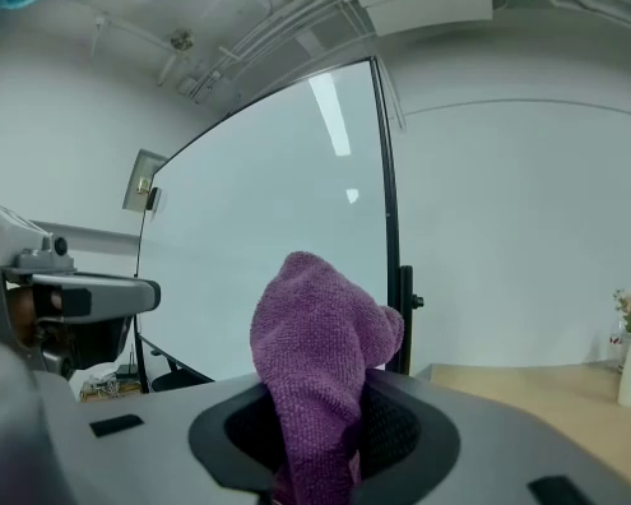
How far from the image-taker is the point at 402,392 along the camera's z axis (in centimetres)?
6.0

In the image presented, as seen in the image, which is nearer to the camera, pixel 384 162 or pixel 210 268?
pixel 384 162

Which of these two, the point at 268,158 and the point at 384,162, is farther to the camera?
the point at 268,158

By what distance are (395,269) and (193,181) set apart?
74.9 cm

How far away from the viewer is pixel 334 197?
37.9 centimetres

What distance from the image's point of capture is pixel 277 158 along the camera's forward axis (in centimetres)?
47.1

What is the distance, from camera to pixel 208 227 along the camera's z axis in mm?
552

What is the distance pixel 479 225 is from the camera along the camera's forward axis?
0.741m

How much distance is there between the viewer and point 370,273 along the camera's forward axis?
32.1 centimetres

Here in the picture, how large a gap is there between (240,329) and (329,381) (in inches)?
17.22

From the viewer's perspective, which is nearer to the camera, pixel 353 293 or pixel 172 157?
pixel 353 293

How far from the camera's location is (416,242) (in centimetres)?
91.3

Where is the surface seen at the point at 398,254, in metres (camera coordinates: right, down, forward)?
(0.138, 0.001, 0.305)

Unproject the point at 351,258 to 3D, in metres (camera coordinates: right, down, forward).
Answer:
(0.064, 0.010, 0.342)

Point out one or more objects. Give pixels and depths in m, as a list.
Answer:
- purple cloth [315, 388]: 0.060 m

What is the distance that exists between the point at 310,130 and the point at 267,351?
0.500m

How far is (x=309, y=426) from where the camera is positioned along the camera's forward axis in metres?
0.054

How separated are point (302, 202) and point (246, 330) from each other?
1.060 ft
